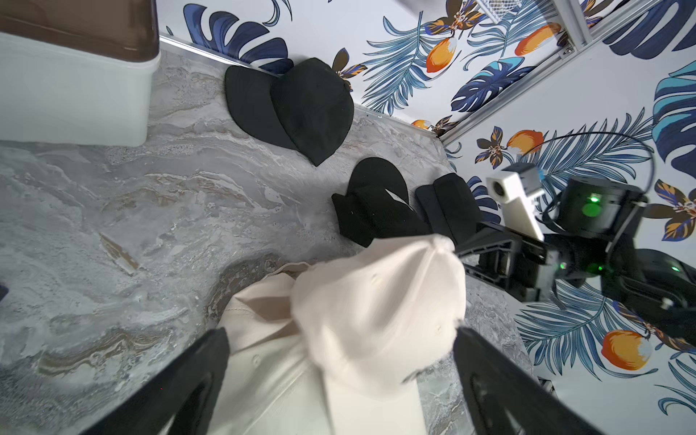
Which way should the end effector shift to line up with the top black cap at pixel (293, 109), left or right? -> left
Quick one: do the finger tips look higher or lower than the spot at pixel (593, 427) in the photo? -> higher
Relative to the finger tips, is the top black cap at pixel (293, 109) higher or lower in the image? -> higher
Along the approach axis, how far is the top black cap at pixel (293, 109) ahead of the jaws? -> 0.376 metres
